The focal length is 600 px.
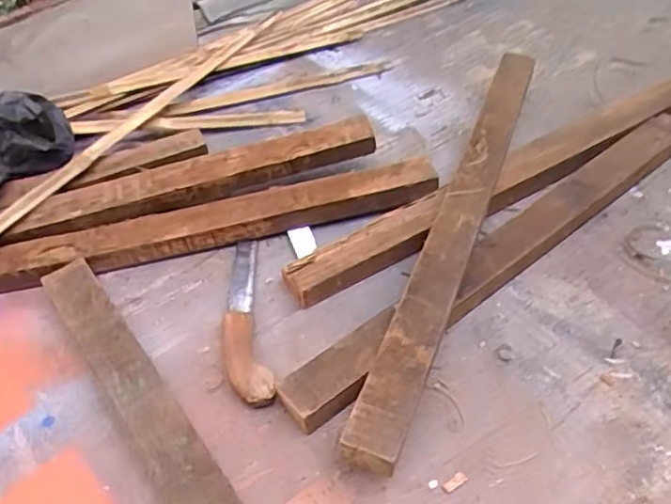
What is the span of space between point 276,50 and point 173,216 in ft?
1.724

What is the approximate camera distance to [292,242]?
88.1 centimetres

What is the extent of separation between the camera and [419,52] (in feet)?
4.017

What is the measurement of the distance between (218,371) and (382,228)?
294 mm

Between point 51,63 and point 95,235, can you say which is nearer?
point 95,235

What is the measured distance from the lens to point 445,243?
0.759 m

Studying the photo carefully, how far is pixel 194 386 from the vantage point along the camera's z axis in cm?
71.1

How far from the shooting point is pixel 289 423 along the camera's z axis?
685 mm

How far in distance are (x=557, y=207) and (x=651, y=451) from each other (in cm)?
34.7

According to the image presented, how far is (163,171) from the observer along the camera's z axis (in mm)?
895

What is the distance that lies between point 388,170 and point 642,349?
0.409 m

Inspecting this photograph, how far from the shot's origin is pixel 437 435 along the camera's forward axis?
0.661m

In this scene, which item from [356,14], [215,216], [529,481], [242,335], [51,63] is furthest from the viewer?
[356,14]

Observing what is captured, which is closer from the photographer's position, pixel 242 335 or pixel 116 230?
pixel 242 335

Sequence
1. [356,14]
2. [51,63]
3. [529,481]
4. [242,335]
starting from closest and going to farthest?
[529,481], [242,335], [51,63], [356,14]

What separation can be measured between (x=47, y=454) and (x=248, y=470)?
23.4 centimetres

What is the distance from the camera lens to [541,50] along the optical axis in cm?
119.8

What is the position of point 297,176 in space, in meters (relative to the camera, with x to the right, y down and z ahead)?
(-0.059, -0.116, 0.924)

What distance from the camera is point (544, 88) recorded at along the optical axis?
1.099 m

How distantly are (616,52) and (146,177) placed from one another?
0.908 metres

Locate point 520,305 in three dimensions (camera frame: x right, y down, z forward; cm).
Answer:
(23.8, 6.8, 77.5)

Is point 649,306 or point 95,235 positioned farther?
point 95,235

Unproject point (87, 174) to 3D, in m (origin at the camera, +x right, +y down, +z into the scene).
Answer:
(-0.379, -0.119, 0.921)
